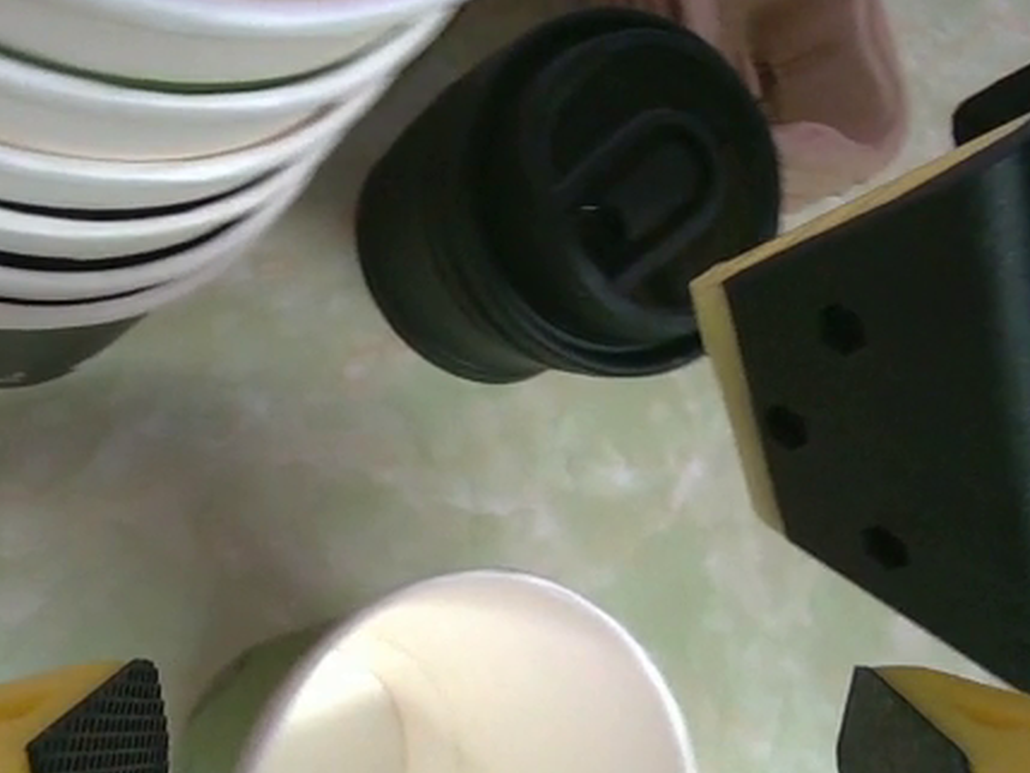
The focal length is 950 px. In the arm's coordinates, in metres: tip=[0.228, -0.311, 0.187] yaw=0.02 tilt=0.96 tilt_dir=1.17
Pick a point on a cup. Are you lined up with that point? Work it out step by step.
Cup: at (459, 759)
Going straight down, the gripper lands at: (153, 663)
Error right in the image ~ 0.076 m
Error up in the image ~ -0.023 m
Image right, in the arm's axes = (cos(yaw), sin(yaw)) = (cos(0.02), sin(0.02)) = (1.000, 0.020)
Image up, in the arm's axes = (-sin(yaw), cos(yaw)) = (-0.020, 1.000)
Move = error right * image right + error up * image up = 0.076 * (1.000, 0.020) + (-0.023) * (-0.020, 1.000) = (0.076, -0.021) m
Goal = tip + move = (0.228, -0.311) + (0.076, -0.021) = (0.304, -0.332) m
Length of the move = sqrt(0.076**2 + (-0.021)**2) = 0.079 m
Lined up (within 0.02 m)? 0.079 >= 0.02, so no
